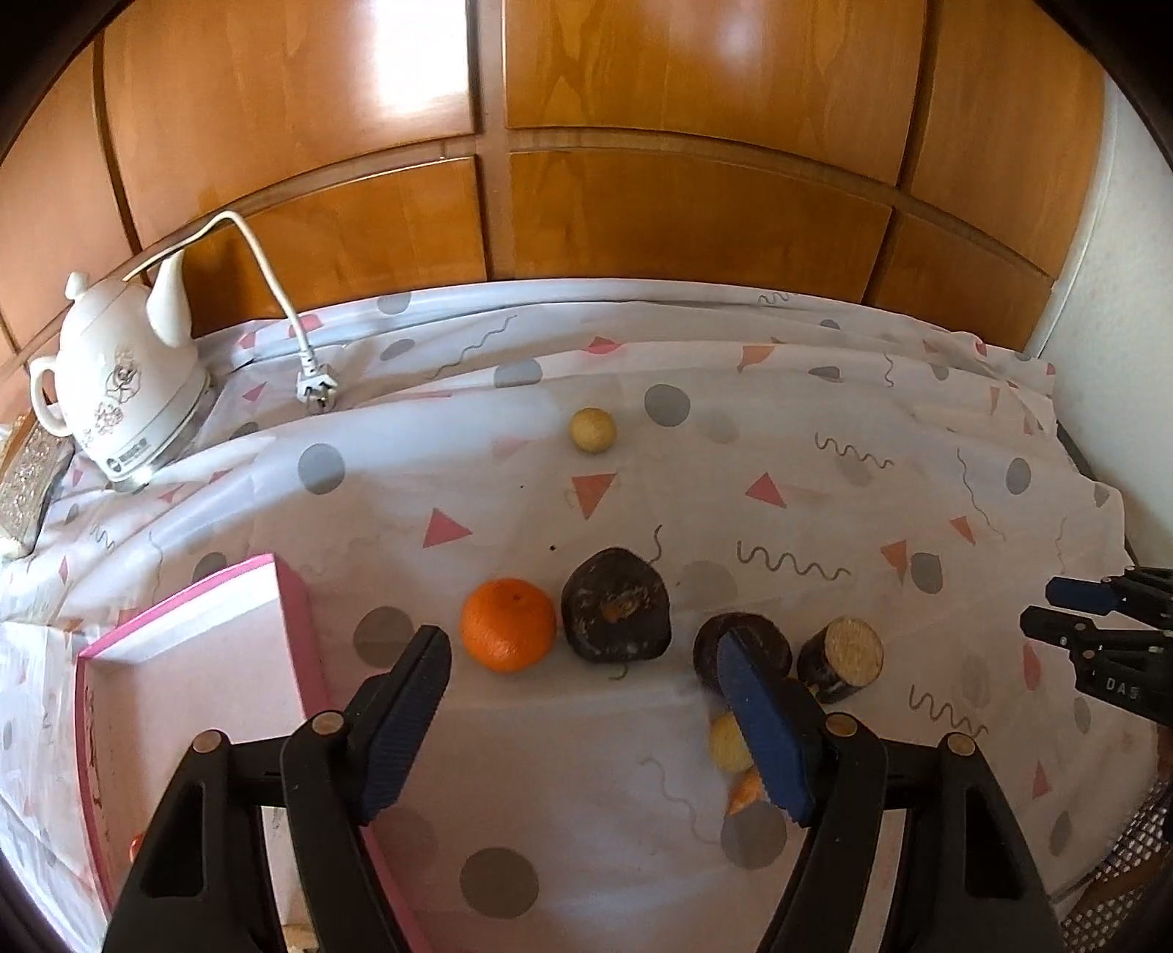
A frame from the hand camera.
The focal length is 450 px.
What does the dark round fruit at pixel (613, 600) measure across (centimeters)?
Answer:
about 4.5 cm
How broad is the orange at pixel (506, 620) (centimeters)?
Answer:
about 3.8 cm
How wide is the pale yellow round fruit at pixel (592, 428), so I know how far to open the claw (centimeters)?
Answer:
about 2.7 cm
Camera-wise, the pale yellow round fruit at pixel (592, 428) or the dark round fruit at pixel (613, 600), which is closer?
Answer:
the dark round fruit
Judging from the image, how far is the dark round fruit at pixel (613, 600) from the orange at pixel (506, 620) (centimeters)?
Answer:
about 4.5 cm
